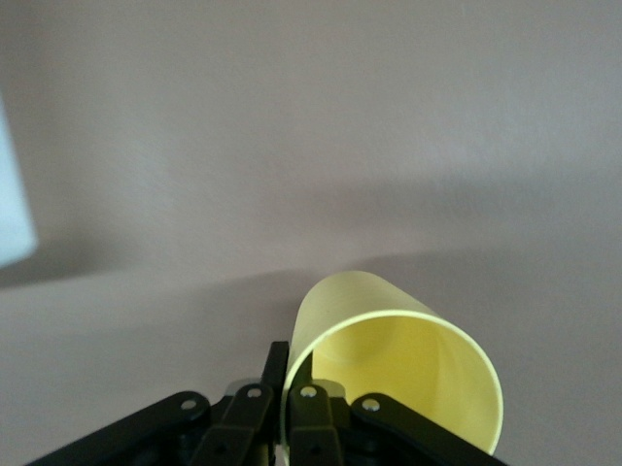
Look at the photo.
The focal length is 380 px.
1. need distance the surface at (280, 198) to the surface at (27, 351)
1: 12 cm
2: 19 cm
2
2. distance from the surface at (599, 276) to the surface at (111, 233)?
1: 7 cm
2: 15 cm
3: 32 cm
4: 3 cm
3
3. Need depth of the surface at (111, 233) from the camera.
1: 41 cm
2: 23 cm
2
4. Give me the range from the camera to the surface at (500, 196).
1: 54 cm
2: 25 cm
2
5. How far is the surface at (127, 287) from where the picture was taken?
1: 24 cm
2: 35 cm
1
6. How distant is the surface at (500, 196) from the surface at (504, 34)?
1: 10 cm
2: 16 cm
1
